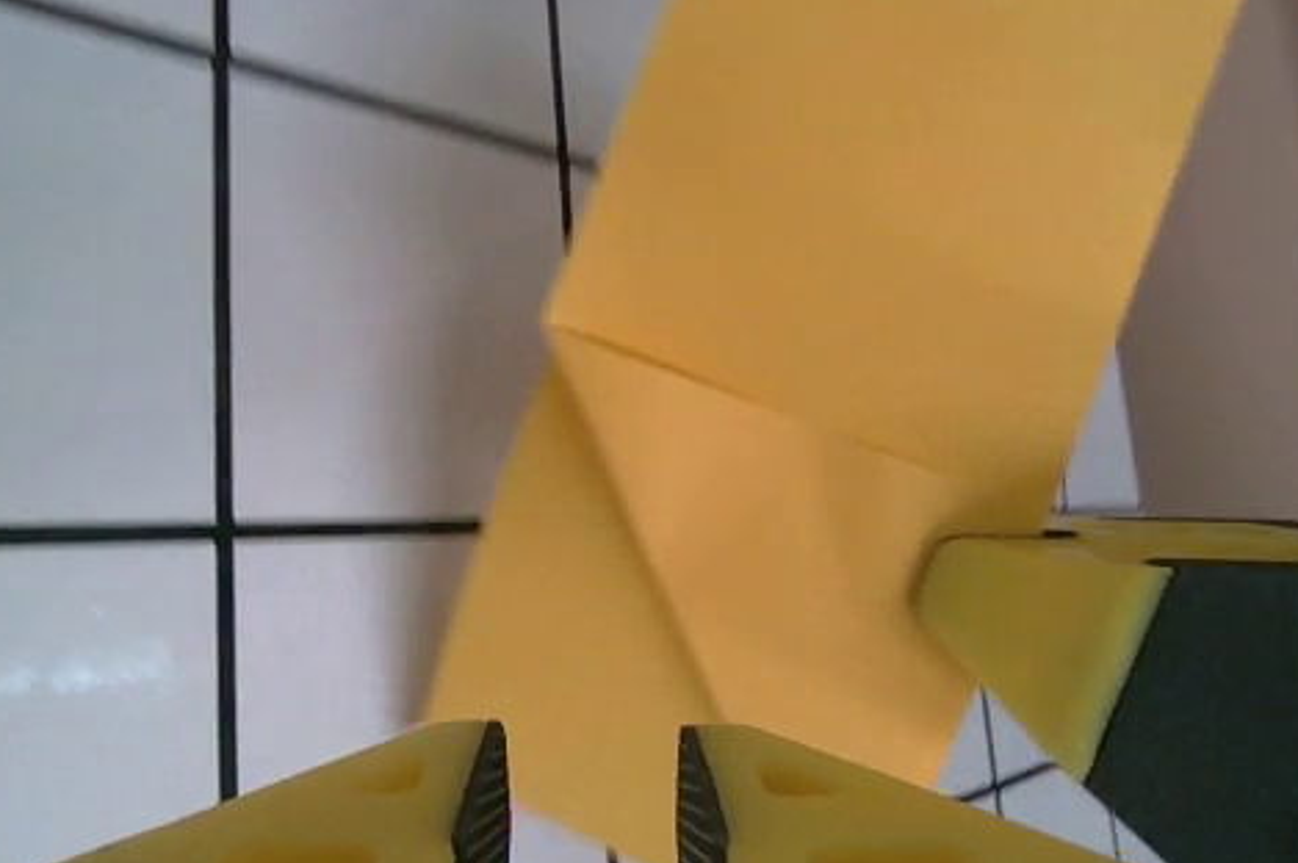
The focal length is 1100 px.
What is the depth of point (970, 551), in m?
0.184
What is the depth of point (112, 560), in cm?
19.8
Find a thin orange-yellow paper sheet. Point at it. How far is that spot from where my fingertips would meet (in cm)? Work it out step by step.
Where the fingertips would meet: pixel (595, 772), depth: about 9.4 cm
Thin orange-yellow paper sheet: pixel (839, 305), depth: about 19.3 cm
Ahead = object depth - fingertip depth = 19.3 - 9.4 = 9.9 cm
Right of the fingertips: about 4.5 cm
Down from the fingertips: about -4.6 cm
Distance = sqrt(ahead^2 + right^2 + down^2) = sqrt(9.9^2 + 4.5^2 + (-4.6)^2) = 11.8 cm
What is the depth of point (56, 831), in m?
0.183
